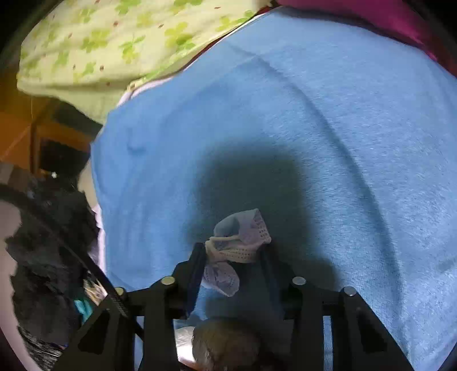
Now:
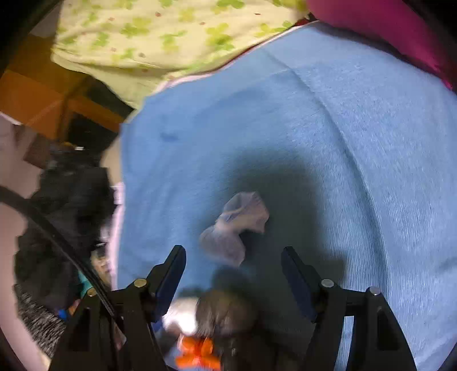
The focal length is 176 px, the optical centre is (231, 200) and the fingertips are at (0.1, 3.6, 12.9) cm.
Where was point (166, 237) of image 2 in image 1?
[149, 261]
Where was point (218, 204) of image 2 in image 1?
[195, 221]
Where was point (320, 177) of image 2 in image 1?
[310, 177]
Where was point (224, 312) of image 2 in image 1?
[224, 345]
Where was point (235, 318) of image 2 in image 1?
[236, 349]
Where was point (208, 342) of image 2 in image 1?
out of view
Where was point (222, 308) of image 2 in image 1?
[220, 340]
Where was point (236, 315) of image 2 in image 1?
[237, 346]
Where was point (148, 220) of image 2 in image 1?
[129, 244]
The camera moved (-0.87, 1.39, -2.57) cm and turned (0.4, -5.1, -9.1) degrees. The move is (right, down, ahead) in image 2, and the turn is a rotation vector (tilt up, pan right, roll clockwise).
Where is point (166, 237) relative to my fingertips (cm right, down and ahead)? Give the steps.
Match in image 1: (149, 261)
Lens distortion: too large to triangulate
Depth ≈ 25.9 cm
Right of the camera ≈ -10.2 cm
Down from the camera ≈ 5.7 cm
Offset = (right, down, depth) − fingertips = (-10.2, 5.7, 25.9) − (0.1, 3.6, 12.9) = (-10.3, 2.1, 13.0) cm
Would closing now pinch that exact spot? no
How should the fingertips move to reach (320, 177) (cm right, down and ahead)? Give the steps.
Match in image 1: (310, 177)
Lens distortion: too large to triangulate
Depth ≈ 13.5 cm
Right of the camera ≈ 7.6 cm
Down from the camera ≈ -2.0 cm
Offset = (right, down, depth) − fingertips = (7.6, -2.0, 13.5) − (0.1, 3.6, 12.9) = (7.5, -5.6, 0.6) cm
Would closing now pinch that exact spot? no
